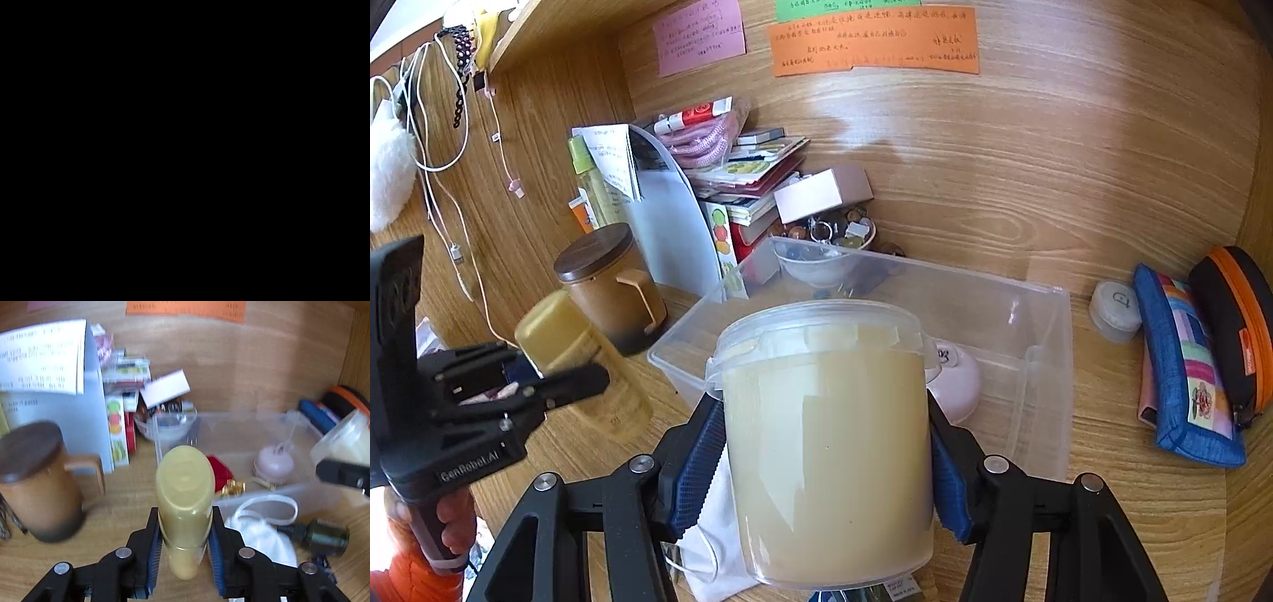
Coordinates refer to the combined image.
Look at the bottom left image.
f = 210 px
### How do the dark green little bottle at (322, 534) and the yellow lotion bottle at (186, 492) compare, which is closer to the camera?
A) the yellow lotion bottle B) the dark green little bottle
A

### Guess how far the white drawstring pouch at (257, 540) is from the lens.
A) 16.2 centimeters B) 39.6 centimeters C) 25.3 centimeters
A

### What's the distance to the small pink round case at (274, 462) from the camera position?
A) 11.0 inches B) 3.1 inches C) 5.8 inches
A

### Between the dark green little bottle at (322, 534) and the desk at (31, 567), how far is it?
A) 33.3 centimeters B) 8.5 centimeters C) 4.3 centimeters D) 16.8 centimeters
A

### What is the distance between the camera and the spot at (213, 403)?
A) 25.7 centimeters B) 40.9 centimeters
B

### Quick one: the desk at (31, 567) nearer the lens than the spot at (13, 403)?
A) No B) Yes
B

